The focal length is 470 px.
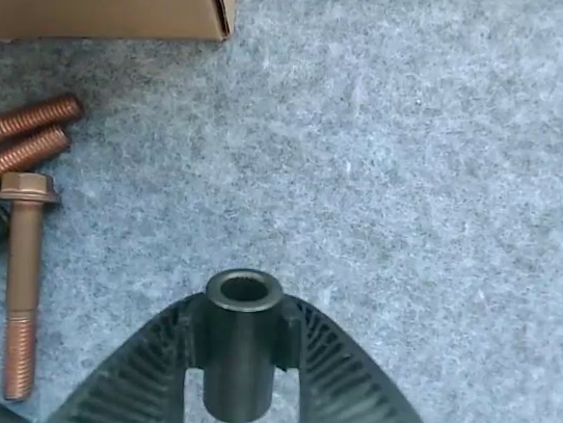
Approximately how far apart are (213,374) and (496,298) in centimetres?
10.3

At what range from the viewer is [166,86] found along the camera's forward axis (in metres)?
0.175

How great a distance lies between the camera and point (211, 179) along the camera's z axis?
17.3 centimetres

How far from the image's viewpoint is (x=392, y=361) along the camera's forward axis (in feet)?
0.529

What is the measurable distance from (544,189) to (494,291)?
40 mm

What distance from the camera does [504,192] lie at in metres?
0.164

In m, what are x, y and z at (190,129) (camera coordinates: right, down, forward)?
(-0.033, -0.030, 0.173)

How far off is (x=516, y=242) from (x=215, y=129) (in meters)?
0.114

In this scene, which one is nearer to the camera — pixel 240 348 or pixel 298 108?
pixel 240 348

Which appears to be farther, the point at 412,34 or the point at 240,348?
the point at 412,34

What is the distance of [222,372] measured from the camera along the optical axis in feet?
0.372

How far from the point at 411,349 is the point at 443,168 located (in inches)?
2.54

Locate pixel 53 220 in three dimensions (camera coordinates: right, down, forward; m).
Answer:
(-0.084, 0.004, 0.176)

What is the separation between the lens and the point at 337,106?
0.170 meters

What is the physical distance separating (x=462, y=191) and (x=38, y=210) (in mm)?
148

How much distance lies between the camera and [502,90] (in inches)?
6.57

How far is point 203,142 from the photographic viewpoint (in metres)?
0.172

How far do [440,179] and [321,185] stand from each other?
0.042m

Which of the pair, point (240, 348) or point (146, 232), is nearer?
point (240, 348)

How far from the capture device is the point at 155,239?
0.568 ft

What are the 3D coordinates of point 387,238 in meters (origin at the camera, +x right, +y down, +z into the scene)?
(0.038, 0.010, 0.166)
